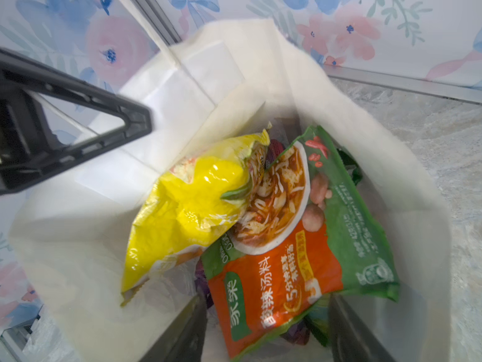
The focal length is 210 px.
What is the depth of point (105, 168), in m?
0.145
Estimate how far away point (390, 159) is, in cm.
9.6
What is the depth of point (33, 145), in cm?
11.6
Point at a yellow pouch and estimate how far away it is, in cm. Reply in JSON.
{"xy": [201, 196], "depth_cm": 12.5}
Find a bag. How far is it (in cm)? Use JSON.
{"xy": [243, 80], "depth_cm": 16.3}
